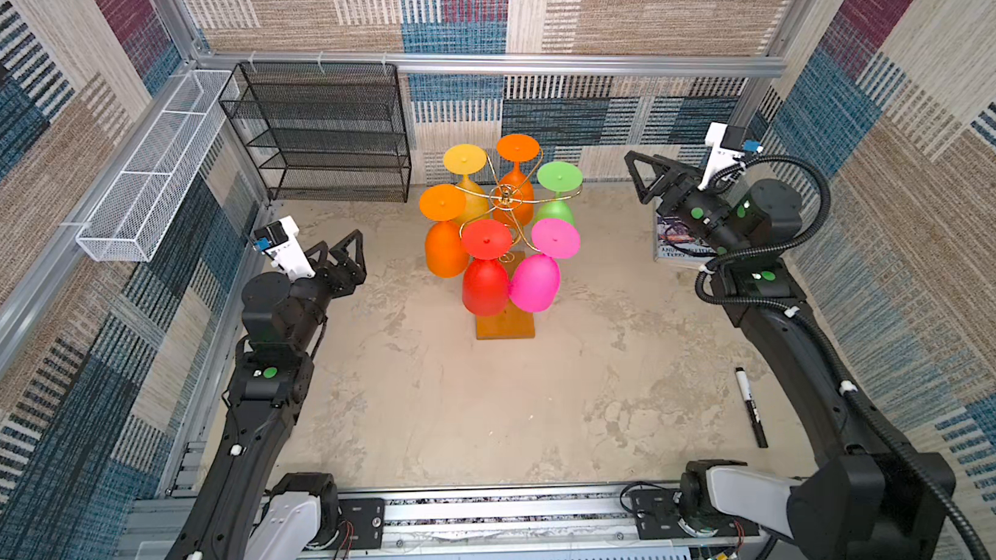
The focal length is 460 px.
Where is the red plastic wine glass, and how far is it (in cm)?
(485, 286), 75.8 cm
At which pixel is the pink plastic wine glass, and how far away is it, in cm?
(534, 289), 78.4 cm
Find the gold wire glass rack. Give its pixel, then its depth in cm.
(507, 324), 96.1 cm
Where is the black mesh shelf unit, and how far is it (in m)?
(311, 131), 1.126 m
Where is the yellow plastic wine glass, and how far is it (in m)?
(465, 159), 0.806 m
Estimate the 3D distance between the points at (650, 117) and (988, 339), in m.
0.712
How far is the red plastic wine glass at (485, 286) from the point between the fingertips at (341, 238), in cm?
24.6
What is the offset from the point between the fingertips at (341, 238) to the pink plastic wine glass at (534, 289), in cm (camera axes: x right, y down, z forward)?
31.6, 8.7, 4.1
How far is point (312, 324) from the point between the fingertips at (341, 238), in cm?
16.3
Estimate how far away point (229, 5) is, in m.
0.883
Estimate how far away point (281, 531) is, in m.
0.564
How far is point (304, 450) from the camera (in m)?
0.828
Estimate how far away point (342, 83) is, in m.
1.023
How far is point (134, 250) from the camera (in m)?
0.650
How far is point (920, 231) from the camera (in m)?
0.678
